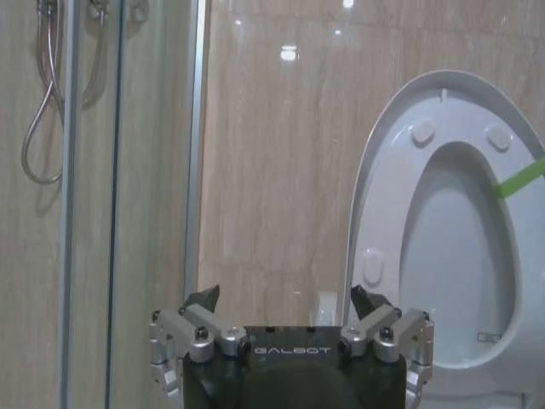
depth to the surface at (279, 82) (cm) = 86.0
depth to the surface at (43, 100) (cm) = 85.5
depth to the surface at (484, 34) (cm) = 82.4
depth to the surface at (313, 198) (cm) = 85.8
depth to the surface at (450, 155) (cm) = 56.7
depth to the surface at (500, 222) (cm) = 54.6
